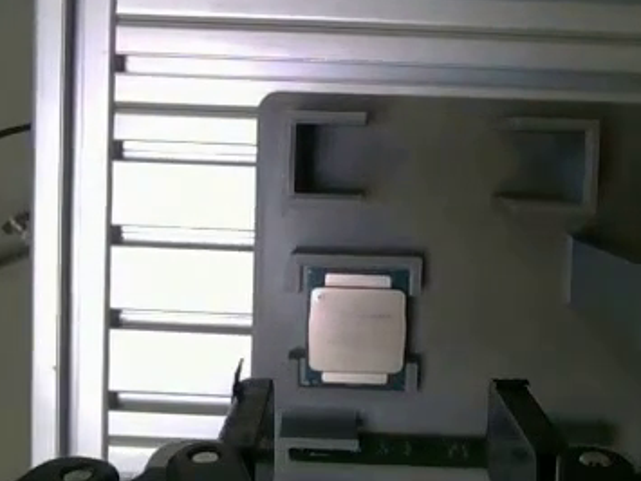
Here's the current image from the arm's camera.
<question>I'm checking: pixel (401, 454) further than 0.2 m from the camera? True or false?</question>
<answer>true</answer>
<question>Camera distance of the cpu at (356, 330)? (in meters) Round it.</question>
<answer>0.32 m</answer>
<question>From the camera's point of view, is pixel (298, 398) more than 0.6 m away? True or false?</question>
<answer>false</answer>
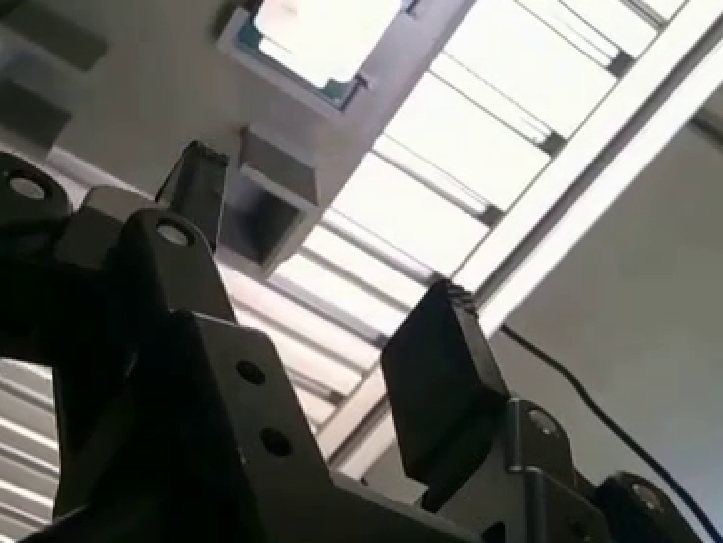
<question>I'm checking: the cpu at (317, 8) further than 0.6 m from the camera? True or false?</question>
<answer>false</answer>
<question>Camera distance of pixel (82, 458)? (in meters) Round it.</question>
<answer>0.09 m</answer>
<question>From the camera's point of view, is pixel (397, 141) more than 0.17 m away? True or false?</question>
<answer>true</answer>
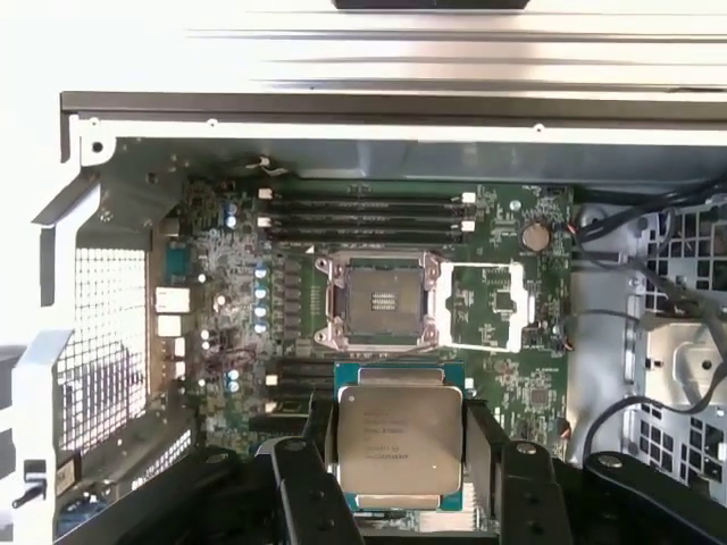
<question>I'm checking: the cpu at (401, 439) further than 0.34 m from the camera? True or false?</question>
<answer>false</answer>
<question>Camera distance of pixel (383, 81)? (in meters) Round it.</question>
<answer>0.19 m</answer>
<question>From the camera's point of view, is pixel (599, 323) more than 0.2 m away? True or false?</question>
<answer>true</answer>
